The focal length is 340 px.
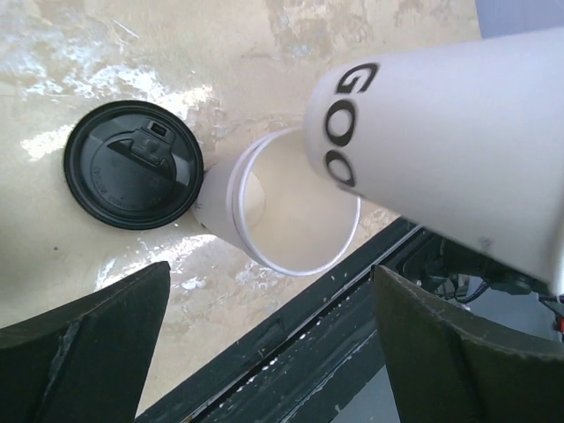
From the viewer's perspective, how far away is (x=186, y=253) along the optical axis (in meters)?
0.29

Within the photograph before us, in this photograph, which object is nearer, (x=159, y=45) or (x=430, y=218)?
(x=430, y=218)

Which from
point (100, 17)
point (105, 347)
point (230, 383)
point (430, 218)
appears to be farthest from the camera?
point (230, 383)

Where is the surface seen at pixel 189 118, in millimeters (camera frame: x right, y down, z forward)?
(-84, -81, 290)

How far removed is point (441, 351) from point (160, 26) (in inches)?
11.83

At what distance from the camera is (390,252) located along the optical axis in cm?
44.0

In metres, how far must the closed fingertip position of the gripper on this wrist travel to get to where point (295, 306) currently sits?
0.22

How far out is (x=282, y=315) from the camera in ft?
1.15

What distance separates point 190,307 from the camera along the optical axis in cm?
29.7

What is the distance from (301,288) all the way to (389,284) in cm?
24.8

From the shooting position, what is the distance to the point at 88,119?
230mm

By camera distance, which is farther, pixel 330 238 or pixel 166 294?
pixel 330 238

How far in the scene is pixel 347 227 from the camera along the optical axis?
0.23 m

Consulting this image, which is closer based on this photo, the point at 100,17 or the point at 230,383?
the point at 100,17

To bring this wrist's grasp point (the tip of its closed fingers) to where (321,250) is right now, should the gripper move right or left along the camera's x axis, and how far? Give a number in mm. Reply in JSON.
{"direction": "right", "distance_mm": 30}

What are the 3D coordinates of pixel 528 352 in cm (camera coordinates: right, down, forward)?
(4.1, 2.3, 5.7)

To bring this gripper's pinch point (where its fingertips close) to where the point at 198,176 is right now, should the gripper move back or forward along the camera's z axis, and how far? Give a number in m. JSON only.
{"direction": "forward", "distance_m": 0.120}

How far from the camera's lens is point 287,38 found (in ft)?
1.12

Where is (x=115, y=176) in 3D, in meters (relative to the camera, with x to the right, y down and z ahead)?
(-0.127, -0.028, 0.250)

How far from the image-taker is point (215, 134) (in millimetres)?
304

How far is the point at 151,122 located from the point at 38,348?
215 millimetres

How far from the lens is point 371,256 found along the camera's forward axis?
42.1 cm

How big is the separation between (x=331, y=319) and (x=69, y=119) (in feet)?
1.02

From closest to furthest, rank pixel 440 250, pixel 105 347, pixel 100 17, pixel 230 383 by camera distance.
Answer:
pixel 105 347 → pixel 100 17 → pixel 230 383 → pixel 440 250

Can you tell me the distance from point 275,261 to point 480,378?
14.6 cm

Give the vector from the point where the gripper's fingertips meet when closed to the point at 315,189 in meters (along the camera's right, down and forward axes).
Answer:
(0.029, -0.043, 0.105)

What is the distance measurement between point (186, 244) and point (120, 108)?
118mm
